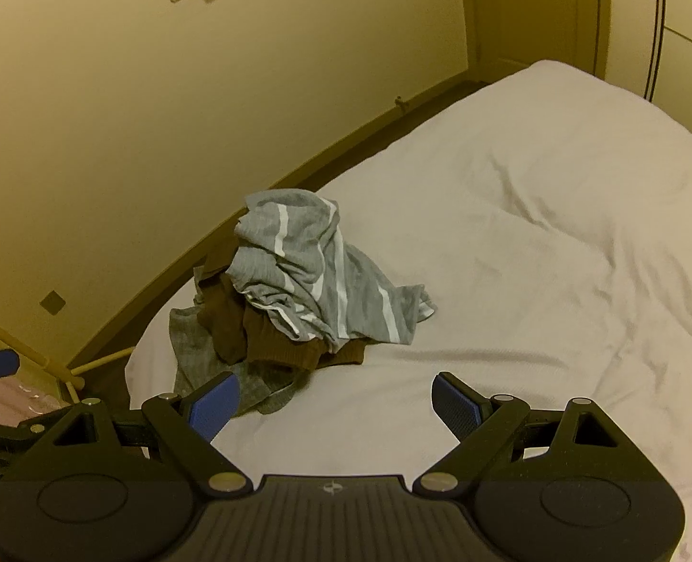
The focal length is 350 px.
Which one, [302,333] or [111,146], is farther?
[111,146]

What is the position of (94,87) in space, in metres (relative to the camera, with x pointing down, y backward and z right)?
(-0.639, -0.795, -0.794)

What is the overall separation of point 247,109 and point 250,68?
16.7cm

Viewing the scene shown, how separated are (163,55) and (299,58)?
0.552 m

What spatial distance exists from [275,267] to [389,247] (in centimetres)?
21.1

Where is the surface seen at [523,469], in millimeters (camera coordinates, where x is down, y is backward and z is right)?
(34, -53, 34)

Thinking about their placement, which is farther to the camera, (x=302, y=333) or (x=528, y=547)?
(x=302, y=333)

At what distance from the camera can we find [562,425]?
67 mm

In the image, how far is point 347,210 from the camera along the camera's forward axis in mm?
582

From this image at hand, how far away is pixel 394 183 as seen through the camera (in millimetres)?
602

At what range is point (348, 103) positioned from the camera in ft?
5.009

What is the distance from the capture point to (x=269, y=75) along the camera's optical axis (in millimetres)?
1192

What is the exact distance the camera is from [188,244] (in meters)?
1.385

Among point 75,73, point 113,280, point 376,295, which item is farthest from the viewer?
point 113,280

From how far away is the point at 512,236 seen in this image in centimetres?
48.8

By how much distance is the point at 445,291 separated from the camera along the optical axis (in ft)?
1.523

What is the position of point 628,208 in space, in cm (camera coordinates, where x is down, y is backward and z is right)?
(-13.1, -45.6, 48.8)

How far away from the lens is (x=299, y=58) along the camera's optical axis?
1224 mm

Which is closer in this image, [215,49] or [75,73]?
[75,73]

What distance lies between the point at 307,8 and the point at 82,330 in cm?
162.7

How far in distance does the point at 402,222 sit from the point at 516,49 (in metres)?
1.963

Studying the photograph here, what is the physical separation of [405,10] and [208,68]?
1.065 meters

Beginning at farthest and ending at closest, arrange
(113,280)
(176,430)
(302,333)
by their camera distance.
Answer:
(113,280) > (302,333) > (176,430)
